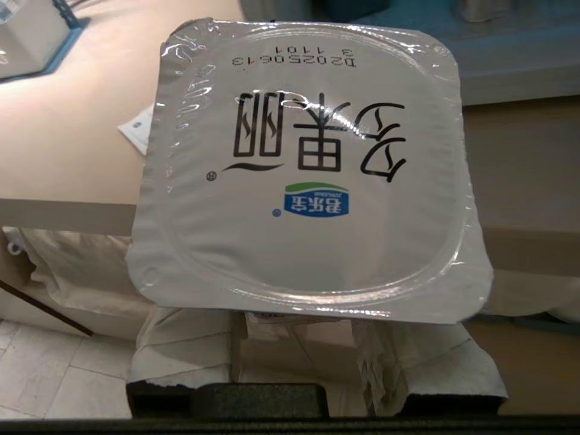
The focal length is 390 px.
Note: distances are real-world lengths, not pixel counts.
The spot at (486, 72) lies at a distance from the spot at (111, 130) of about 49 centimetres.
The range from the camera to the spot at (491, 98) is 42 centimetres.
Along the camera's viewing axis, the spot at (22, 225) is 59 centimetres out.
